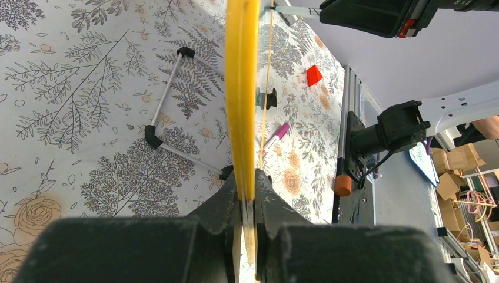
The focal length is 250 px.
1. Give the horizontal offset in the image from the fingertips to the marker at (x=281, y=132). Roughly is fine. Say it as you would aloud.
five centimetres right
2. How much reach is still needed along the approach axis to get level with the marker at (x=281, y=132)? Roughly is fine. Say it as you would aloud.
twenty centimetres
